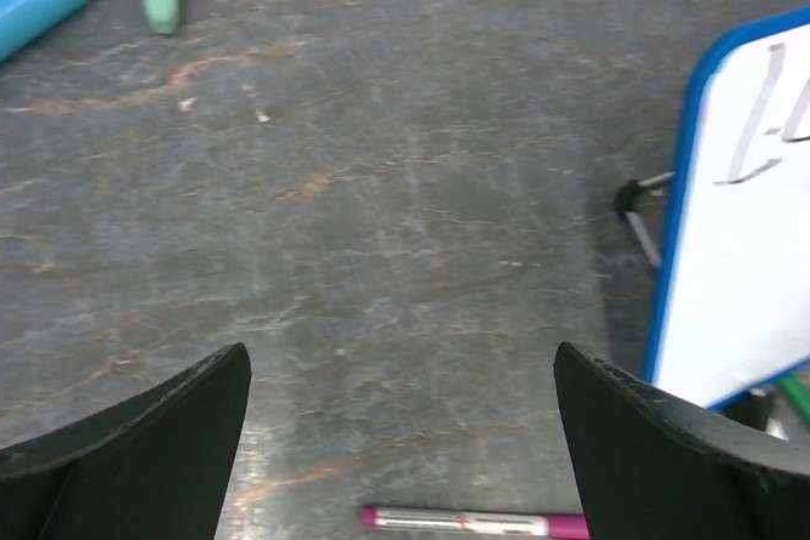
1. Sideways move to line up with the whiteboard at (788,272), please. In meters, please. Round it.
right by 0.19m
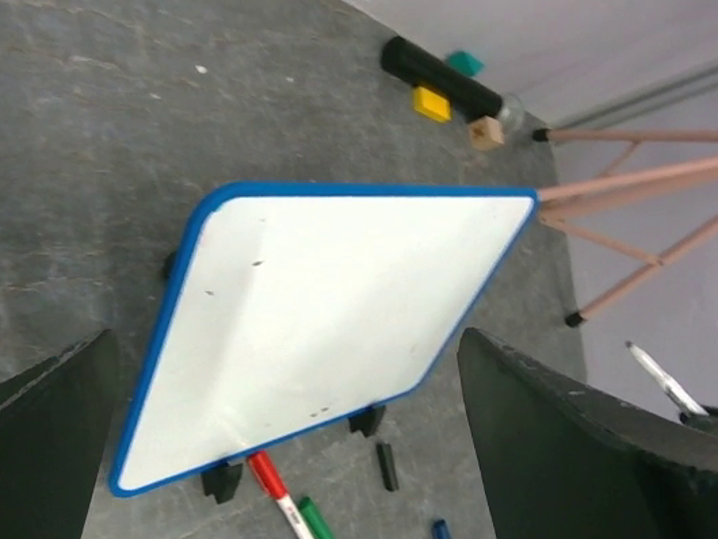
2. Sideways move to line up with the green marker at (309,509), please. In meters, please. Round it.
right by 0.01m
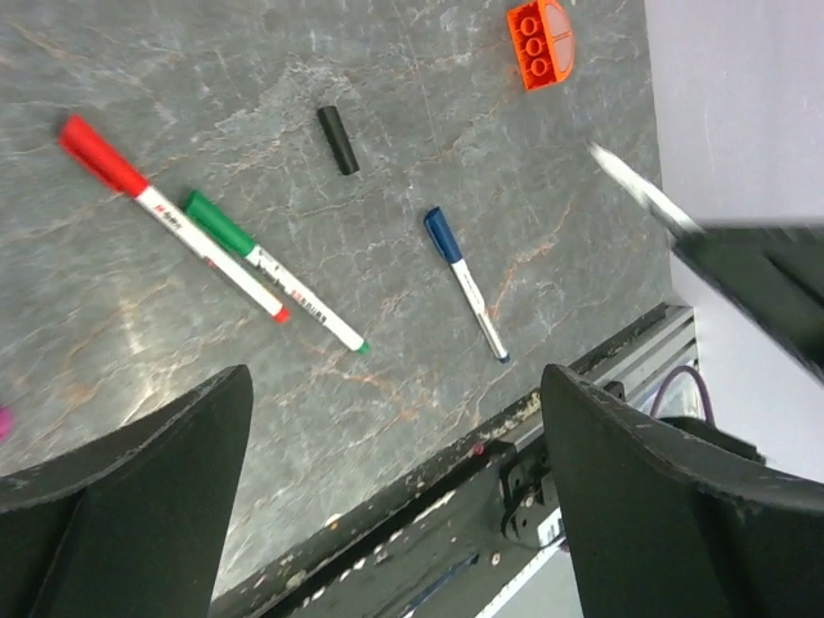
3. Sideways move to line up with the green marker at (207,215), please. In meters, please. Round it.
left by 0.10m
